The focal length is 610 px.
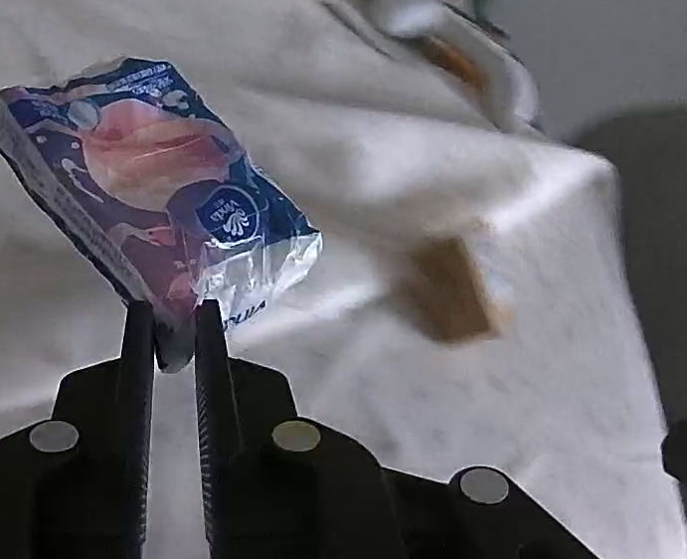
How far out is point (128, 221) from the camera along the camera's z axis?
11.8 cm

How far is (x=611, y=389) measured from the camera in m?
0.34

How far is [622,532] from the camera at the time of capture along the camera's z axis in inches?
10.68

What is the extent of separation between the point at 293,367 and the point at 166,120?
10.0 centimetres

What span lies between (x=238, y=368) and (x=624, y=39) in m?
1.06

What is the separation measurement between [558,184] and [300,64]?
0.730 feet

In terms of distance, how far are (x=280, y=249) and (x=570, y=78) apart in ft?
3.28

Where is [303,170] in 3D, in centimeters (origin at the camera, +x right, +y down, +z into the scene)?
(-1.8, -4.9, 27.3)

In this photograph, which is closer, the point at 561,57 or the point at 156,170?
the point at 156,170

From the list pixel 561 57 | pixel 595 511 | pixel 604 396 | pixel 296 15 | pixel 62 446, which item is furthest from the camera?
pixel 561 57

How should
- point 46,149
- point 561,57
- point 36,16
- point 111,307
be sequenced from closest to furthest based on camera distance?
point 46,149 → point 111,307 → point 36,16 → point 561,57

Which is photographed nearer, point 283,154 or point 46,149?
point 46,149

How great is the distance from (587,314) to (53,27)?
0.35m

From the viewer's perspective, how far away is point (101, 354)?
6.15 inches

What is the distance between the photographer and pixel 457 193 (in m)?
0.33

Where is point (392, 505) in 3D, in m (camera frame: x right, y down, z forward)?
(0.008, 0.029, 0.075)

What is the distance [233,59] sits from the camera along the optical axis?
30.0 centimetres

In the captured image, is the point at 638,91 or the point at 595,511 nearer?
the point at 595,511

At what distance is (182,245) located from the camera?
12.2cm

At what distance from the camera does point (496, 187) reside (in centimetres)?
35.5

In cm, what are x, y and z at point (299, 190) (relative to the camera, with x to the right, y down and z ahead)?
(-1.9, -3.8, 26.2)

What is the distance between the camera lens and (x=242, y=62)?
30.3 cm

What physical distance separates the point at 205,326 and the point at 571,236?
380mm
